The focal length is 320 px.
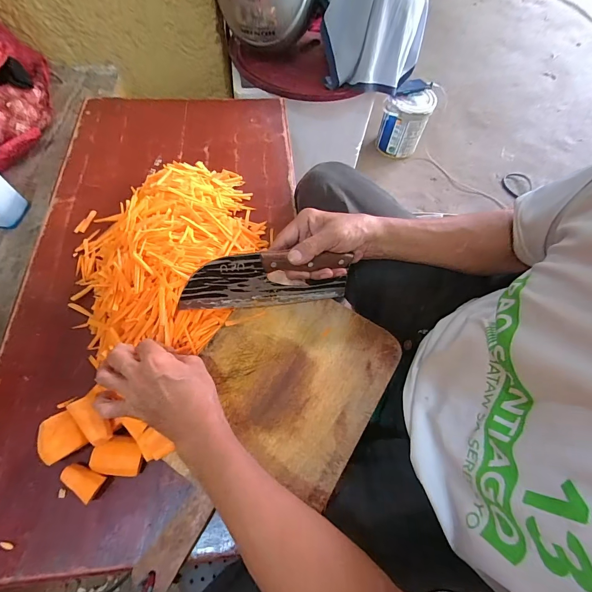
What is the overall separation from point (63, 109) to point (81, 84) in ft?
0.31

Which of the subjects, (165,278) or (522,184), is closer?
(165,278)

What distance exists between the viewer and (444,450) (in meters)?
0.33

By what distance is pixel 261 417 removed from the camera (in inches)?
15.99

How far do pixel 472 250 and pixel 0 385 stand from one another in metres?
0.66

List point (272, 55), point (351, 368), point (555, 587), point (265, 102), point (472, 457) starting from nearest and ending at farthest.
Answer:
point (555, 587) < point (472, 457) < point (351, 368) < point (265, 102) < point (272, 55)

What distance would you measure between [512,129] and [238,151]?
141.4 cm

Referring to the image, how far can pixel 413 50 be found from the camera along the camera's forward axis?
0.88 metres

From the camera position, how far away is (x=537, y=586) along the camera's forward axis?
0.20m

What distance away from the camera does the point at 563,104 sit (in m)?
1.58

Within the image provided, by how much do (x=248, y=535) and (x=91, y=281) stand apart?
1.384ft

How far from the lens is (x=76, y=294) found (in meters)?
0.49

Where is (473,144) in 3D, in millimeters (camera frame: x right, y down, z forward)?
(764, -654, 1393)

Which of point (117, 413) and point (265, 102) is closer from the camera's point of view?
point (117, 413)

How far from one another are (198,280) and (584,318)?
37.6cm

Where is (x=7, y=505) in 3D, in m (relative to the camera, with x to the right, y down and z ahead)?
(-0.334, 0.242, 0.373)

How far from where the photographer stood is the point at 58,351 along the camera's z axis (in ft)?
1.50

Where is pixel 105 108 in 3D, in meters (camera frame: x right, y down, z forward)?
(-0.418, -0.411, 0.708)

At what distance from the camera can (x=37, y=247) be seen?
54.5 cm

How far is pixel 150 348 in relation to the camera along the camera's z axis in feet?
1.22

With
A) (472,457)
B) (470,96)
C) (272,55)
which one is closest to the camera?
(472,457)

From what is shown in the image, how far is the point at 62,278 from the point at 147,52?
30.26 inches

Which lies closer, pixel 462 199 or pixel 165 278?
pixel 165 278
